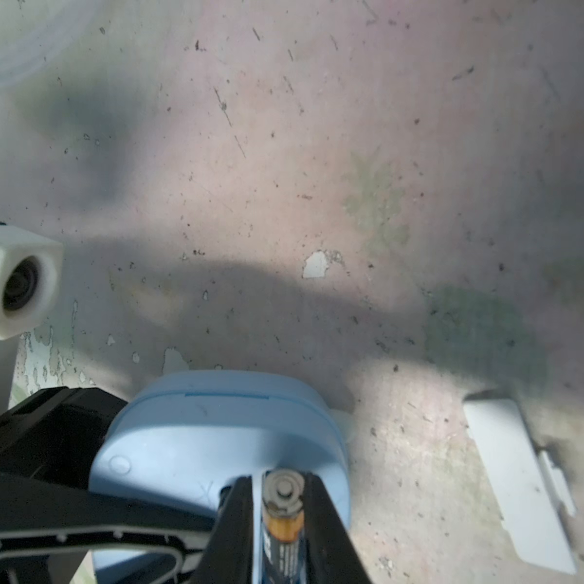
How far must I push the gripper forward so the fingertips line up with the small white cover plate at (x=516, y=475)?
1.3 cm
Please say distance from gripper finger tip until the battery.
2.0 cm
Looking down from my wrist, is the small white cover plate off to my left?
A) Yes B) No
B)
